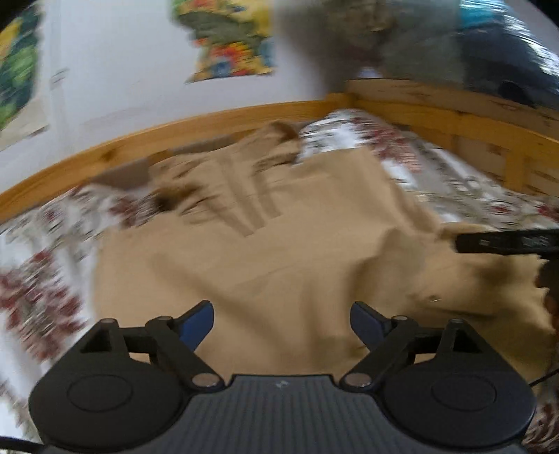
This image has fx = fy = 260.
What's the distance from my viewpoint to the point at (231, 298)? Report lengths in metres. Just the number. 0.294
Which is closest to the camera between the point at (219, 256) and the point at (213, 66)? point at (219, 256)
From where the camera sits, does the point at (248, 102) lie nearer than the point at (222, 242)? no
